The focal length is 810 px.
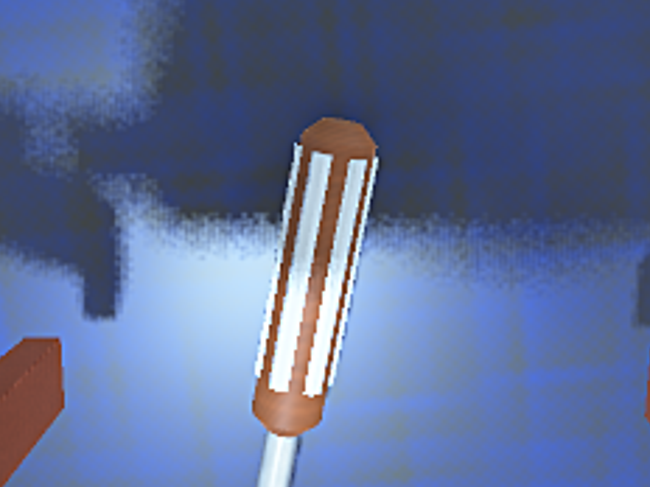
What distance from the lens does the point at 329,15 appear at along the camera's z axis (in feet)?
0.450

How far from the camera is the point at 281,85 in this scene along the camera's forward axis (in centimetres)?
14.1

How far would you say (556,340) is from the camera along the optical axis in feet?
0.496

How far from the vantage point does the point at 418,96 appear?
140 millimetres

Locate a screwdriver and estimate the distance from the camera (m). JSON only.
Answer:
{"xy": [303, 326], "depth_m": 0.138}

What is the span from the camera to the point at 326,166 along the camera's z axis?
131 millimetres

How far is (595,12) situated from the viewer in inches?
5.32

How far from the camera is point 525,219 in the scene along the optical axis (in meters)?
0.145

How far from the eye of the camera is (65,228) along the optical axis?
5.88 inches
